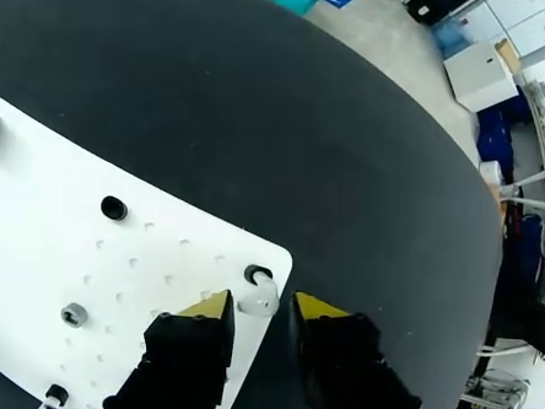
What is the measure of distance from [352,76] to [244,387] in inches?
9.92

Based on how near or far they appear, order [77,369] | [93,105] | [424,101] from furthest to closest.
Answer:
[424,101] > [93,105] > [77,369]

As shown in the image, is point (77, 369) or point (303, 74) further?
point (303, 74)

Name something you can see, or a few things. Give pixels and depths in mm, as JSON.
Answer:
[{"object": "black socket", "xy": [258, 275], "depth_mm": 132}, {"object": "small white earbud", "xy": [258, 301], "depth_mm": 130}]

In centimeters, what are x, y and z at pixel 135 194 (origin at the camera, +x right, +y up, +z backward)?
(-6.9, 0.5, -11.8)

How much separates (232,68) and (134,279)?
14.4 cm

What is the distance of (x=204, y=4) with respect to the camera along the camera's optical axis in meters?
0.155

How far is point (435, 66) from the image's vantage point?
1775 mm

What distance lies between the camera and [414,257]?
0.656 feet

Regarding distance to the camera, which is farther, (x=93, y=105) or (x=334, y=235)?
(x=334, y=235)

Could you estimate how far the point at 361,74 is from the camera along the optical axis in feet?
0.677

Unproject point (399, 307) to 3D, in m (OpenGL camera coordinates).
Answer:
(0.107, -0.087, -0.187)

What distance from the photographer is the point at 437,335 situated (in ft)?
0.683

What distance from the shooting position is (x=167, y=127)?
136mm

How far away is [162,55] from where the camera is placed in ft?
0.455

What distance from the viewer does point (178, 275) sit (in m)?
0.122

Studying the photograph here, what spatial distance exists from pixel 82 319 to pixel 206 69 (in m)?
0.165

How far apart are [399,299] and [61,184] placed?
248 mm
